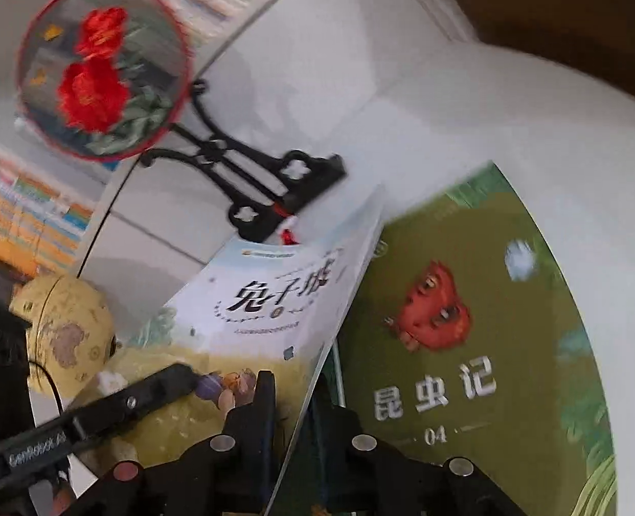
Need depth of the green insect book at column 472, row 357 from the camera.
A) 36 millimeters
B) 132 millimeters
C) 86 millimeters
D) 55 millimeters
B
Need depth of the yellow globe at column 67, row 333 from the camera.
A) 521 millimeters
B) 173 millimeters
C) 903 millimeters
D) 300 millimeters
D
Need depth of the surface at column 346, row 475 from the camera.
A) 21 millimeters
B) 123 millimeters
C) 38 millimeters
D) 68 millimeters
D
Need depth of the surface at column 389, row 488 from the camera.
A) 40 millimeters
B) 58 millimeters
B
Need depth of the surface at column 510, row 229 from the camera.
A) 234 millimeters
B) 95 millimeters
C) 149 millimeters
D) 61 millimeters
C
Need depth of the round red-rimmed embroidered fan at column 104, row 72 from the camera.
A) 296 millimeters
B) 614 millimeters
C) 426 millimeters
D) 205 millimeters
D
